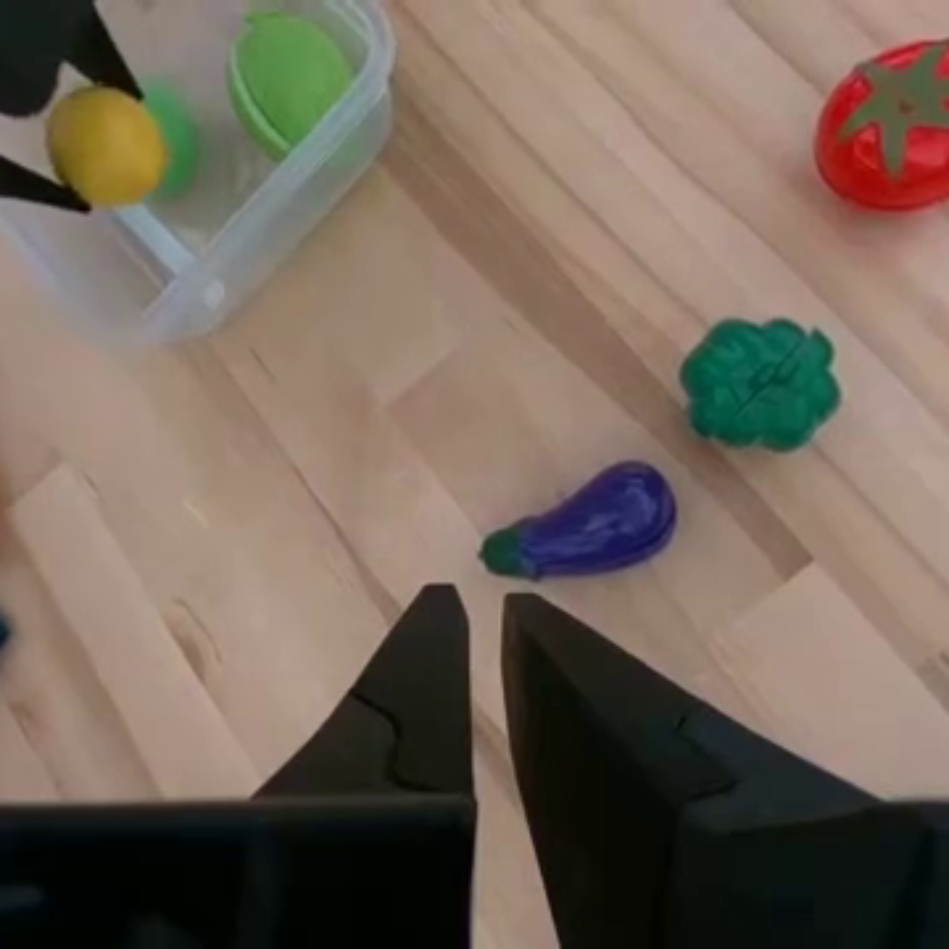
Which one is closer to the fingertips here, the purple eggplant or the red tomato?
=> purple eggplant
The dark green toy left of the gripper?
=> No.
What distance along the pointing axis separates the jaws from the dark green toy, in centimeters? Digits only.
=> 17.4
